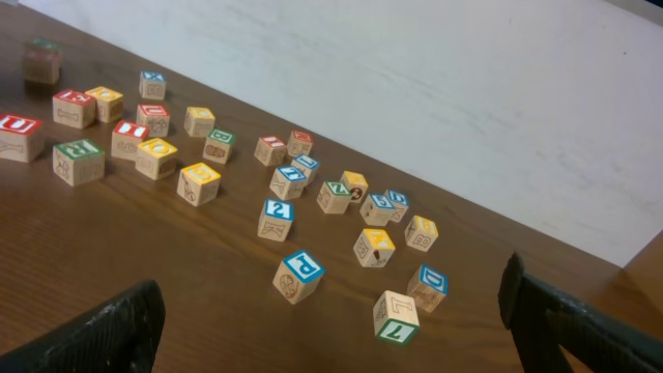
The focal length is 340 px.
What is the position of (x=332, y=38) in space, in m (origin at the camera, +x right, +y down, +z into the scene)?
(0.006, -0.239, 0.548)

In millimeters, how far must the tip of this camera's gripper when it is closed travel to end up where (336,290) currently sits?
245

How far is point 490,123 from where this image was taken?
22.22 inches

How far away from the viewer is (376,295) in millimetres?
344

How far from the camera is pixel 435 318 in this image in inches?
13.79

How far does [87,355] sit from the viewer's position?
0.07 m

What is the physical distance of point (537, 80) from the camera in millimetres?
522

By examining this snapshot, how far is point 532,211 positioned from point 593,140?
0.507ft

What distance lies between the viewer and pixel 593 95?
517mm

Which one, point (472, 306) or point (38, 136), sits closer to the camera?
point (38, 136)

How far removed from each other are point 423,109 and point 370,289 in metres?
0.35

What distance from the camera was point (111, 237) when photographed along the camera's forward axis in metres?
0.28

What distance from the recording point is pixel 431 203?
566 millimetres

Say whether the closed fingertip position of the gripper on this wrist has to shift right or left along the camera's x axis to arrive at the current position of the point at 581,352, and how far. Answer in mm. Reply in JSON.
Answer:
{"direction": "right", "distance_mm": 52}

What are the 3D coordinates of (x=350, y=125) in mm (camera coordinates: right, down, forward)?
(40, -107, 610)

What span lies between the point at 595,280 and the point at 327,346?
1.745 ft

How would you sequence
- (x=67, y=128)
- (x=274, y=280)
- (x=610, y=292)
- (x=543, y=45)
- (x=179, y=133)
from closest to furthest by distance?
(x=274, y=280), (x=67, y=128), (x=179, y=133), (x=543, y=45), (x=610, y=292)

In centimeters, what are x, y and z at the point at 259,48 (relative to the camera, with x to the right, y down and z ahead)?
(-11.8, -23.4, 57.4)

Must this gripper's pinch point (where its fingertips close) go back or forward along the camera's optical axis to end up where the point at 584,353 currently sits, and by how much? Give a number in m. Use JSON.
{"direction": "back", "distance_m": 0.028}

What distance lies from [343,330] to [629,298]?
1.813 feet

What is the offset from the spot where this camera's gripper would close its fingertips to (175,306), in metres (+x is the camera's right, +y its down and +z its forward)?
(-0.117, 0.058, 0.161)

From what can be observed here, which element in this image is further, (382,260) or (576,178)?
(576,178)

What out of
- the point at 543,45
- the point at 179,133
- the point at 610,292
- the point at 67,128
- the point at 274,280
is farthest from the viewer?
the point at 610,292

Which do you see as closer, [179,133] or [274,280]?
[274,280]

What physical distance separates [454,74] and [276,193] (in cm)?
34.9

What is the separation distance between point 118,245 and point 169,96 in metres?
0.32

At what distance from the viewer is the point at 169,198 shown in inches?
13.61
